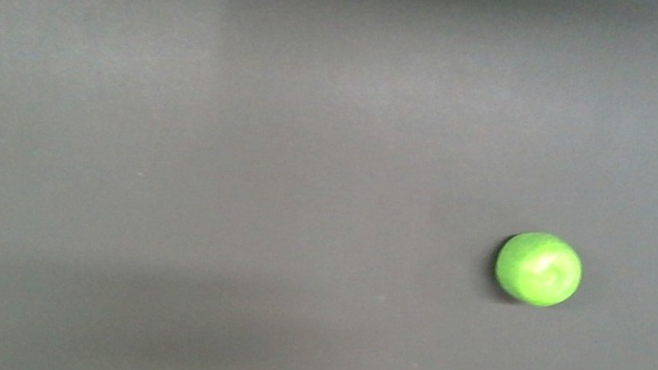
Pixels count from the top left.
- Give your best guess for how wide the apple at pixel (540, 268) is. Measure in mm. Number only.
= 82
